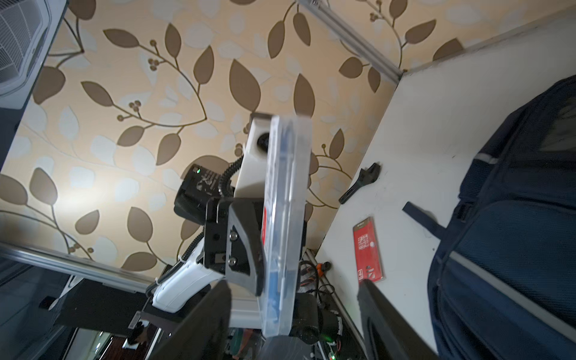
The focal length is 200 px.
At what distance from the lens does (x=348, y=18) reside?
66.4cm

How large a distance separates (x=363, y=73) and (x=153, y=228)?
90.4 centimetres

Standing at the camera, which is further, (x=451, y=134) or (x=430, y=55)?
(x=430, y=55)

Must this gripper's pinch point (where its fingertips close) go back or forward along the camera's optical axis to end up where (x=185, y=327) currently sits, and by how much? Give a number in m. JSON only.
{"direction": "back", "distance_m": 0.025}

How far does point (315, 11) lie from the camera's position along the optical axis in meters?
0.671

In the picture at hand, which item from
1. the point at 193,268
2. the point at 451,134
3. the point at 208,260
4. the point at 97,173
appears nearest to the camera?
the point at 208,260

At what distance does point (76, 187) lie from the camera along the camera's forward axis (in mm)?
586

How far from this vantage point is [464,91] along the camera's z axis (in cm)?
48.7

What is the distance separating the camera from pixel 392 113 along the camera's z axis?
0.696 meters

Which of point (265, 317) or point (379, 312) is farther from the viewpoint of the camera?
point (265, 317)

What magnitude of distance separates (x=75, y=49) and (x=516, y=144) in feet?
3.220

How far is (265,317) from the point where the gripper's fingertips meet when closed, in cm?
6.0

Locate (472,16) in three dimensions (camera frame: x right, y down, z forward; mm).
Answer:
(420, -351, 474)

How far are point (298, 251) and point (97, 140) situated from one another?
0.744 metres

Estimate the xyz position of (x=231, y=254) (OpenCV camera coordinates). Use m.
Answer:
(-0.055, 0.065, 0.174)

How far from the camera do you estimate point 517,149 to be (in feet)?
0.957

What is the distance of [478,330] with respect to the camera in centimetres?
22.0

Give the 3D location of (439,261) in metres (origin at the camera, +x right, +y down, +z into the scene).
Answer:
(0.229, 0.129, 0.319)

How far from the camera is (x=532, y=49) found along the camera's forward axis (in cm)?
39.3

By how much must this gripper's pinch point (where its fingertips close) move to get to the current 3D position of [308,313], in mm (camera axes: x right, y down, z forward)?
(34, 252, 375)

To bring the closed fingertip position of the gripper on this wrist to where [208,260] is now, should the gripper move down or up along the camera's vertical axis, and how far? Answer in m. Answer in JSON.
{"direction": "down", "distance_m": 0.031}

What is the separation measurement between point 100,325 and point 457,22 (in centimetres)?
136.3

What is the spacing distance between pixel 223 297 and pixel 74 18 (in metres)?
0.819

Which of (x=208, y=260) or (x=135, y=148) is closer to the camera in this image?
(x=208, y=260)

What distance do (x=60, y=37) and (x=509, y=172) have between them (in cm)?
100.2

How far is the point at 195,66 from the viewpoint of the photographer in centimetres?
61.7

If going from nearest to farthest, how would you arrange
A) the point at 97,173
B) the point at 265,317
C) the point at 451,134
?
the point at 265,317, the point at 451,134, the point at 97,173
